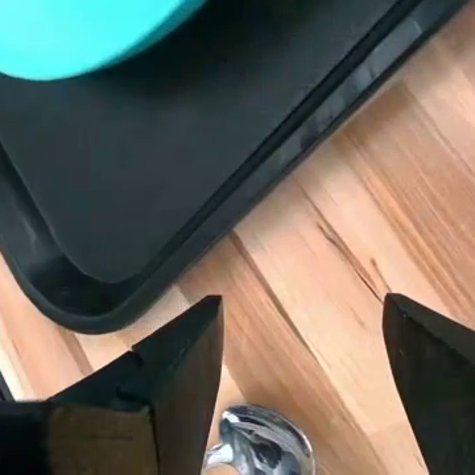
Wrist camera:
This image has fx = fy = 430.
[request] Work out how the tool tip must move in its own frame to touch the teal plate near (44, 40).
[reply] left: 11.3 cm, then up: 7.2 cm, then forward: 11.7 cm
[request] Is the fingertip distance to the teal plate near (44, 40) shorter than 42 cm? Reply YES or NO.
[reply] YES
